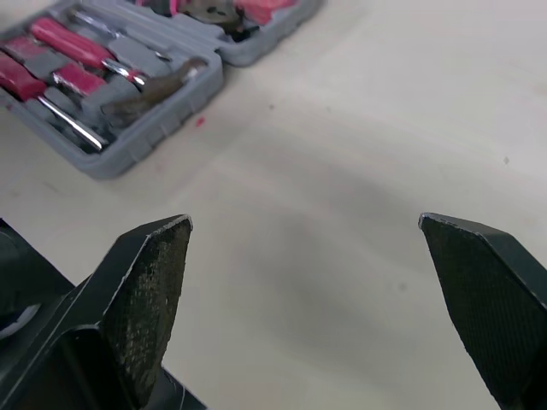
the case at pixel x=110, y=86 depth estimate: 229mm.
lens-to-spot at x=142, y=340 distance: 65mm.
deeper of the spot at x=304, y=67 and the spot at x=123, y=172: The spot at x=304, y=67.
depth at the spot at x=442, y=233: 89mm.
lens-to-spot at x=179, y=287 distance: 90mm.
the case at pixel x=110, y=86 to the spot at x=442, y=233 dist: 229mm.
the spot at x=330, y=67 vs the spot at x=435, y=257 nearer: The spot at x=435, y=257.
